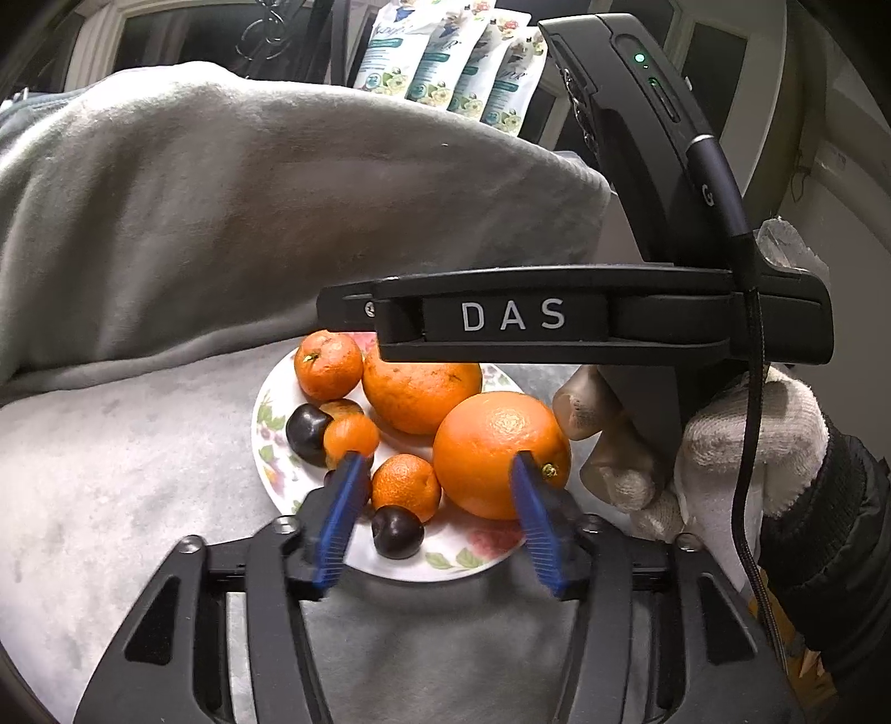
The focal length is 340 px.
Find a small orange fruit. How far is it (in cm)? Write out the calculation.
Pixel: (329, 358)
Endpoints: (319, 331), (338, 398)
Span in pixels = sqrt((338 - 319)^2 + (398 - 331)^2) = 70 px
True span: about 4.0 cm
Distance = focal length * true span / span in pixels = 340 * 4.0 / 70 = 19.4 cm
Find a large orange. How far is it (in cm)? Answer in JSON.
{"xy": [478, 441], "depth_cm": 14.5}
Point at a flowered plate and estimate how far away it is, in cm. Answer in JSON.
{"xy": [462, 544], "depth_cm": 15.5}
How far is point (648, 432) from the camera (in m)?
0.097
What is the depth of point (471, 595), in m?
0.150
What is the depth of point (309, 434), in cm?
16.3
